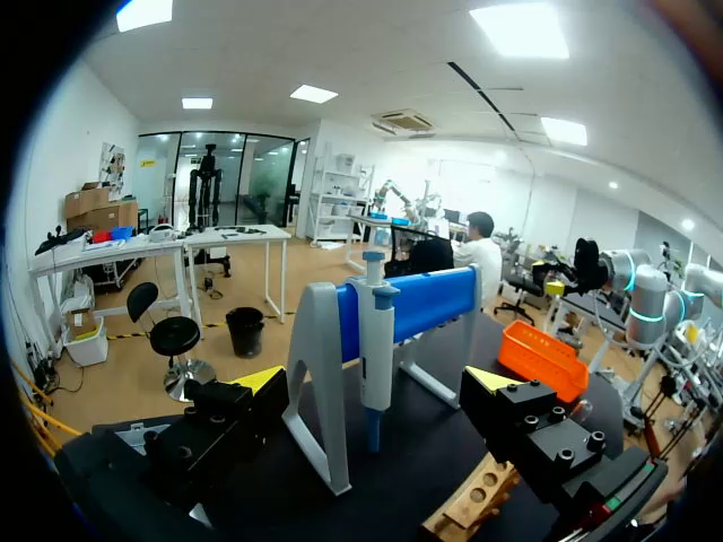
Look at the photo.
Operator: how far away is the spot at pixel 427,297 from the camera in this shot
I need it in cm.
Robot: 27.6 centimeters.
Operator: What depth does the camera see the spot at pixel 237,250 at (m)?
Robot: 3.438 meters.
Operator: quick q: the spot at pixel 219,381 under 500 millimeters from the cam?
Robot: No.
